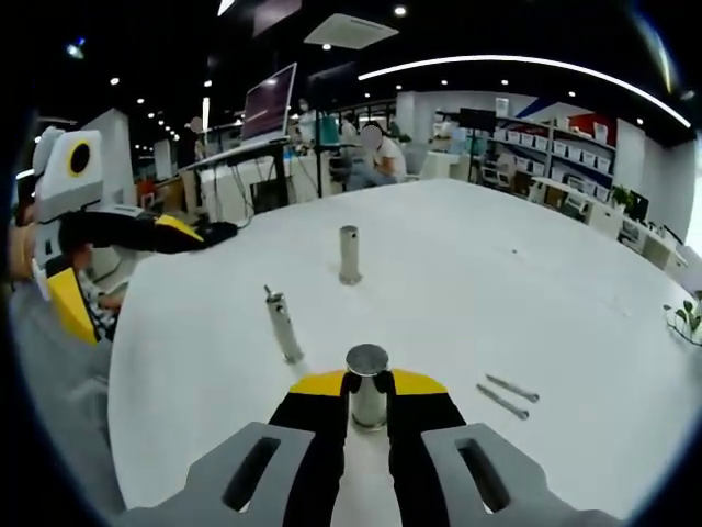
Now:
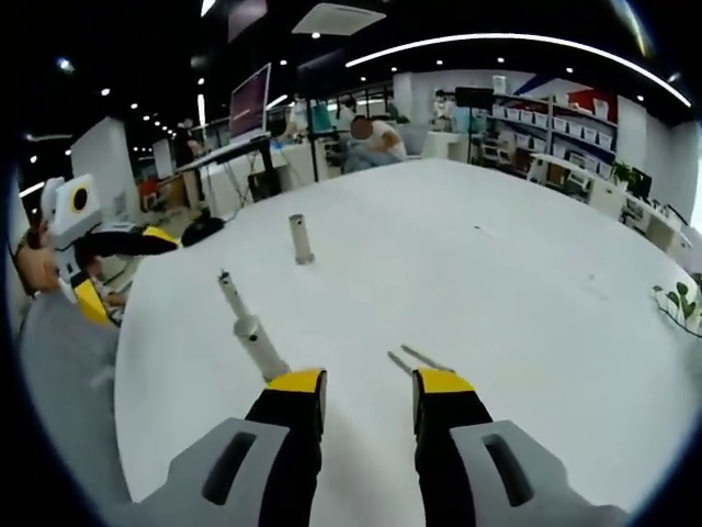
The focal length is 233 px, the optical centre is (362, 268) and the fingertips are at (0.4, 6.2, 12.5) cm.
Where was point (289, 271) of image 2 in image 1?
[334, 291]
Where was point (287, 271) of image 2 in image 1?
[333, 291]
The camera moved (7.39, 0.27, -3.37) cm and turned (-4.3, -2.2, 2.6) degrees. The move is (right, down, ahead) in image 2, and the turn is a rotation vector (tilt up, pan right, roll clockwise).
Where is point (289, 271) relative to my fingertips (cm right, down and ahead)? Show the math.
In image 1: (334, 291)
Lens distortion: small
Without the rotation = (334, 291) rotated by (4.3, 2.2, -2.6) degrees = (344, 274)
Shift in x = 344 - 289 = 55 px
Pixels from centre = 344 - 362 = -18 px
Depth = (focal length * move right - pixels from centre * move ahead) / shift = (233 * 7.39 - (-18) * (-3.37)) / 55 = (1721.87 - 60.66) / 55 = 1661.21 / 55 = 30.2 cm
Right of the camera: about -9.8 cm
Down from the camera: about 0.4 cm
From the fingertips = (right, down, depth) - fingertips = (-9.8, 0.4, 30.2) - (0.4, 6.2, 12.5) = (-10.2, -5.8, 17.7) cm
Would the fingertips close on that exact spot? no
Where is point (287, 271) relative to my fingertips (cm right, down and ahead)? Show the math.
In image 1: (333, 291)
Lens distortion: small
Without the rotation = (333, 291) rotated by (4.3, 2.2, -2.6) degrees = (343, 274)
Shift in x = 343 - 287 = 56 px
Pixels from centre = 343 - 362 = -19 px
Depth = (focal length * move right - pixels from centre * move ahead) / shift = (233 * 7.39 - (-19) * (-3.37)) / 56 = (1721.87 - 64.03) / 56 = 1657.84 / 56 = 29.6 cm
Right of the camera: about -9.8 cm
Down from the camera: about 0.4 cm
From the fingertips = (right, down, depth) - fingertips = (-9.8, 0.4, 29.6) - (0.4, 6.2, 12.5) = (-10.2, -5.8, 17.1) cm
Would the fingertips close on that exact spot? no
